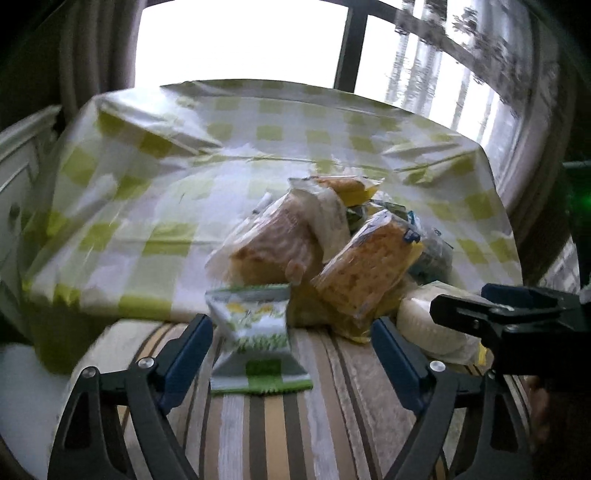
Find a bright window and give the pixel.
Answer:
[240, 41]

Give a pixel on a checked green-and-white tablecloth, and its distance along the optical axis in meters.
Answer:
(259,140), 0.442 meters

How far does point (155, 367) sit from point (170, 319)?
11.8cm

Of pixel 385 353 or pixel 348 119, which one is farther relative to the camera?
pixel 348 119

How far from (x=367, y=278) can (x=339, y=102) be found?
58.3 cm

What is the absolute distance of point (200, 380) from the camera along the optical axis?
115mm

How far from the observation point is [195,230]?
0.810 ft

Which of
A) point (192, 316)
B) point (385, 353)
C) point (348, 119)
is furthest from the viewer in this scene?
point (348, 119)

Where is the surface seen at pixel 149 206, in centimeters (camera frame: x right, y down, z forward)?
(-19.9, -6.8, 26.9)

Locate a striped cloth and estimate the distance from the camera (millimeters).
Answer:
(281, 425), 97 millimeters

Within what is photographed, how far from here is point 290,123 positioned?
0.478 m

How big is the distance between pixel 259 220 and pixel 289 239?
0.098 ft

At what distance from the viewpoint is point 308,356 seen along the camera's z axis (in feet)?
0.473

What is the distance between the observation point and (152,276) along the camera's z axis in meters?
0.192

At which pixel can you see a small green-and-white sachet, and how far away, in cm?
(255, 329), 12.8 cm

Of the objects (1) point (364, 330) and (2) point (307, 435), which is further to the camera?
(1) point (364, 330)

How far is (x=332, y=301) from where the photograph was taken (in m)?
0.168

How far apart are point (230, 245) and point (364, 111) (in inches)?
23.99

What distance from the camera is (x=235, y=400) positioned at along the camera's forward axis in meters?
0.108

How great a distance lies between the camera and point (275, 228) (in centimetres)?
17.9

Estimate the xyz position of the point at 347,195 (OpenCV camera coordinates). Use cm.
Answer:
(6.8, -7.4, 26.5)
